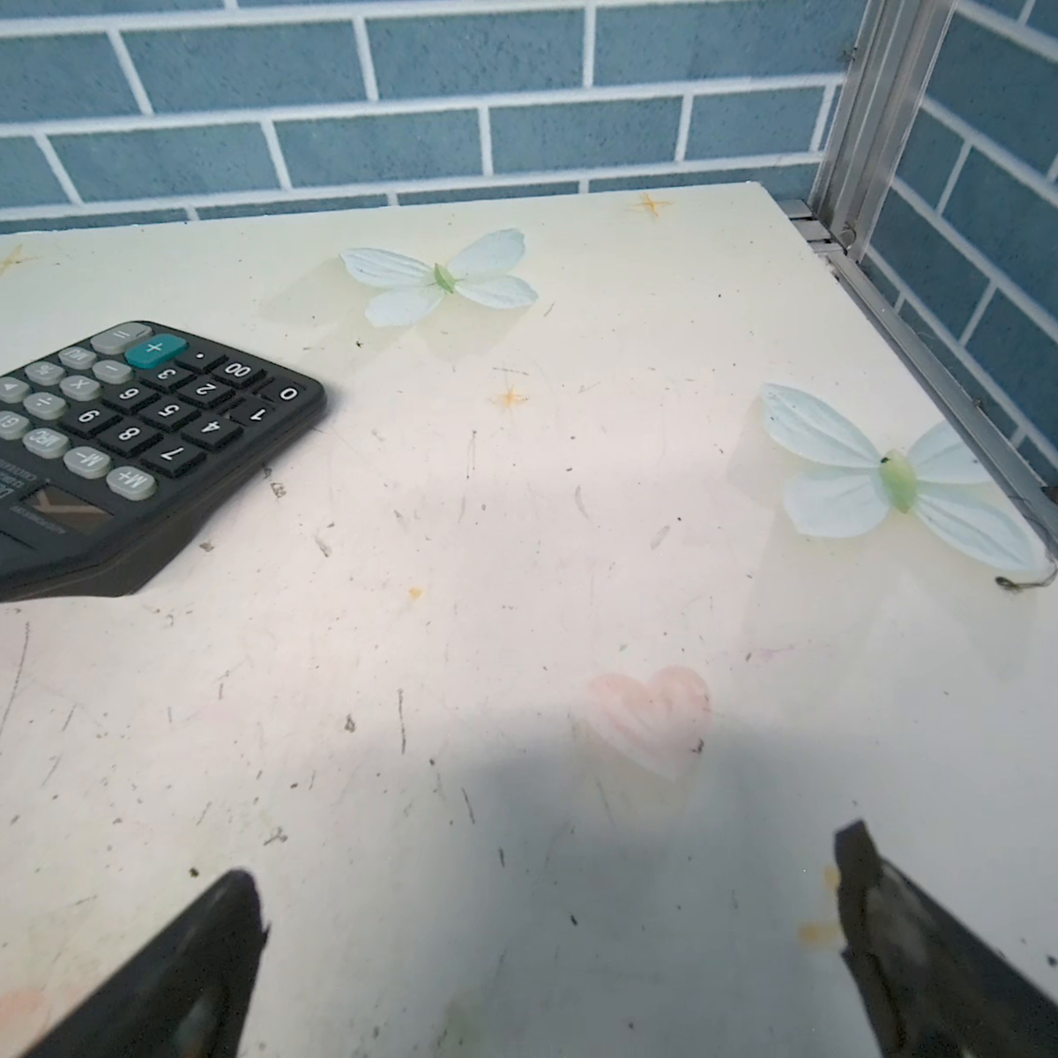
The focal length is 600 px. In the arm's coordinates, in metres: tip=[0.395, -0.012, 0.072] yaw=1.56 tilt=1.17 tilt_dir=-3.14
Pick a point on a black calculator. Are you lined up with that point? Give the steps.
Black calculator: at (51, 459)
Going straight down, the gripper lands at: (546, 962)
Error right in the picture ≈ -0.171 m
Error up in the picture ≈ 0.136 m
Picture right, in the arm's axes = (cos(yaw), sin(yaw)) = (cos(1.56), sin(1.56)) = (0.011, 1.000)
Picture up, in the arm's axes = (-sin(yaw), cos(yaw)) = (-1.000, 0.011)
Move = error right * picture right + error up * picture up = -0.171 * (0.011, 1.000) + 0.136 * (-1.000, 0.011) = (-0.138, -0.170) m
New position = tip + move = (0.395, -0.012) + (-0.138, -0.170) = (0.257, -0.182) m
Distance to move = sqrt((-0.138)^2 + (-0.170)^2) = 0.219 m
Lined up (within 0.02 m)? 0.219 >= 0.02, so no
